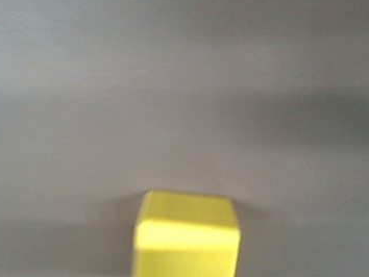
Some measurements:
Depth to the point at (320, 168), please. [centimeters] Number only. 23.9
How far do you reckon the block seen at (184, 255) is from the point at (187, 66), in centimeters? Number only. 10.2
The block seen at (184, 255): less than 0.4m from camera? Yes.
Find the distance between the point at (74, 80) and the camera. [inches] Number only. 9.0
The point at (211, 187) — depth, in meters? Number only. 0.241
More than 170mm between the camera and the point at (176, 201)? Yes.
